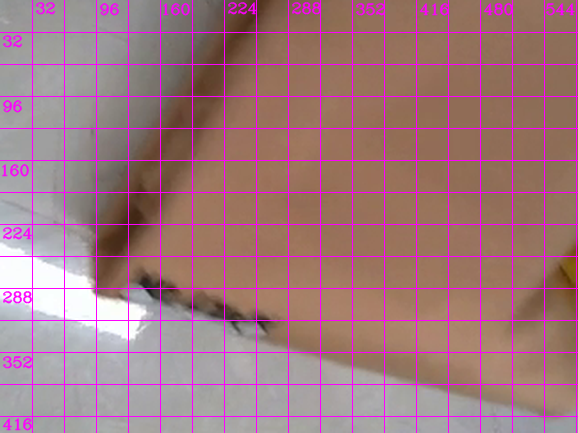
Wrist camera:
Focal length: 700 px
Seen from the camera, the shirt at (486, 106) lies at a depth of 21 centimeters.
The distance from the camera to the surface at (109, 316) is 20 centimeters.
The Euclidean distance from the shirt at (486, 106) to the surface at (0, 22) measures 14 centimeters.
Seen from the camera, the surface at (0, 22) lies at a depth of 15 centimeters.
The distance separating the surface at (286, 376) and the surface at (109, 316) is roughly 7 centimeters.
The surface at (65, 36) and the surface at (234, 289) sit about 9 centimeters from each other.
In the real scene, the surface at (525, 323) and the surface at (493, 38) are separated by 11 centimeters, point to point.
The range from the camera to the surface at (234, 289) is 20 centimeters.
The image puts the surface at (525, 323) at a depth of 27 centimeters.
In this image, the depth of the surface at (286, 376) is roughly 25 centimeters.
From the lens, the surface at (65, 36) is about 16 centimeters away.
